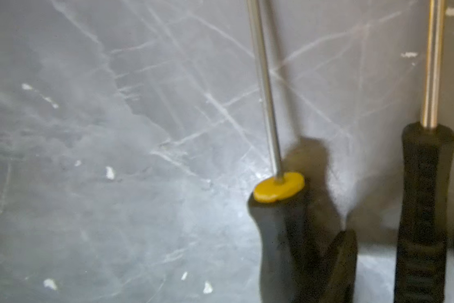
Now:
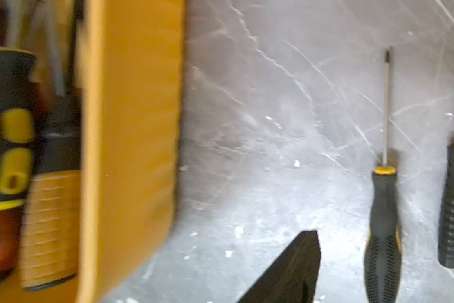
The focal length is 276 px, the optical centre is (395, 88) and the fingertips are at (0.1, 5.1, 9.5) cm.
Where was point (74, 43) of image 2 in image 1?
out of view
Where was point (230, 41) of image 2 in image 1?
out of view
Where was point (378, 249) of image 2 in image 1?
out of view
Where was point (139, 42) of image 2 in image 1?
out of view
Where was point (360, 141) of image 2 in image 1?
[222, 125]
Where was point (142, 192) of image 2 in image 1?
out of view
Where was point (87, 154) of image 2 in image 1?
out of view
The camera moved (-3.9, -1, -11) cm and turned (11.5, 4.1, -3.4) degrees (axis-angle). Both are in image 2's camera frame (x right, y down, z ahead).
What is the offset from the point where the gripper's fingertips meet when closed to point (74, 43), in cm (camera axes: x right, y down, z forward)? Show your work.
In image 1: out of view, so can't triangulate
Estimated depth ≈ 17.9 cm
Right of the camera ≈ -20.9 cm
Down from the camera ≈ -2.7 cm
Offset = (right, down, depth) − fingertips = (-20.9, -2.7, 17.9) − (0.1, 5.1, 9.5) = (-21.0, -7.8, 8.4) cm
Would closing now pinch that exact spot? no
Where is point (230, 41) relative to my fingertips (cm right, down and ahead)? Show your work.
In image 1: out of view, so can't triangulate
Estimated depth ≈ 18.7 cm
Right of the camera ≈ -11.2 cm
Down from the camera ≈ -3.0 cm
Offset = (right, down, depth) − fingertips = (-11.2, -3.0, 18.7) − (0.1, 5.1, 9.5) = (-11.3, -8.1, 9.2) cm
Would closing now pinch that exact spot? no
